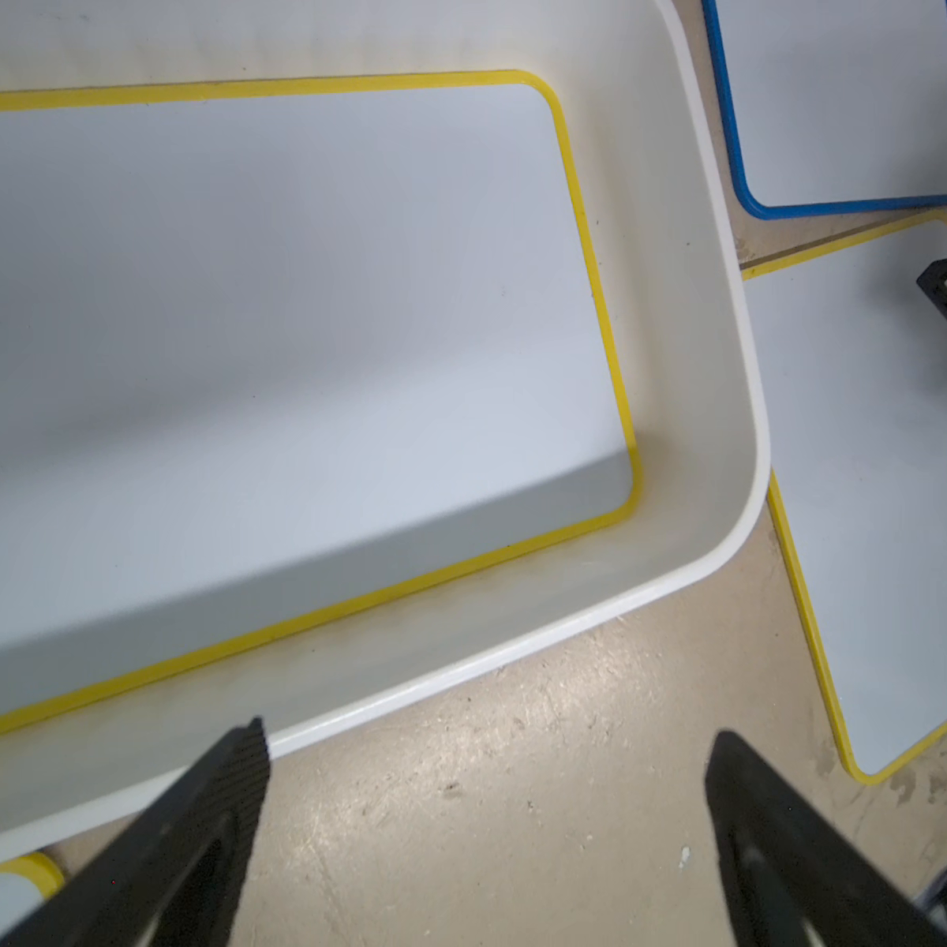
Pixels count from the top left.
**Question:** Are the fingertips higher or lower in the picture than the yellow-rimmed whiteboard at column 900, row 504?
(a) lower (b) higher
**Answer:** (a)

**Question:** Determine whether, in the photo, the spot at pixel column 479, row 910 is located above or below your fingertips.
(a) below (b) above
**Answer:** (a)

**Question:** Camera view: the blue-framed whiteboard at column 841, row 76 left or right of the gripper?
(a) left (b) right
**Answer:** (b)

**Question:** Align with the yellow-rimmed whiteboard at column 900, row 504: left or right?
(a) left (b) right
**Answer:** (b)

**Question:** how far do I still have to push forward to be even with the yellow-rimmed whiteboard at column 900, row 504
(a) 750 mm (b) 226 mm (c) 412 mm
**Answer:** (b)

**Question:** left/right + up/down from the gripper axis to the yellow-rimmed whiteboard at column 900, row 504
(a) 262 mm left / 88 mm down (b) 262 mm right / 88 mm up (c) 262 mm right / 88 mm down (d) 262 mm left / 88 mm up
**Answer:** (c)

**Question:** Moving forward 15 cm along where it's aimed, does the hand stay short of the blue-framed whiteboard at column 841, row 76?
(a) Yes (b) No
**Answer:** (a)

